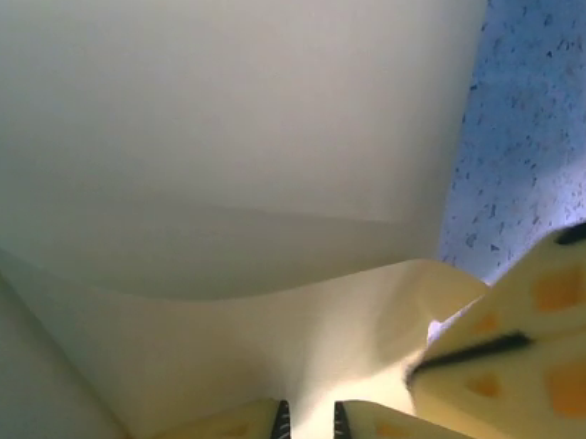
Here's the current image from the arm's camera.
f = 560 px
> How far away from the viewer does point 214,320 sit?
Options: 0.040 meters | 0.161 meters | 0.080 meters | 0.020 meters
0.080 meters
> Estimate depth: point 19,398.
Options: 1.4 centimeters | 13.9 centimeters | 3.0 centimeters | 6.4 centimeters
6.4 centimeters
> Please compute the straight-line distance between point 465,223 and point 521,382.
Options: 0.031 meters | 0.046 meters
0.046 meters
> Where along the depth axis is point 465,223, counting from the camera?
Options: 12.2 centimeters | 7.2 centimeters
12.2 centimeters
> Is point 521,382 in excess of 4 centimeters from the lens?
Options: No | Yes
Yes
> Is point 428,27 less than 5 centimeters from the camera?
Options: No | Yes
No
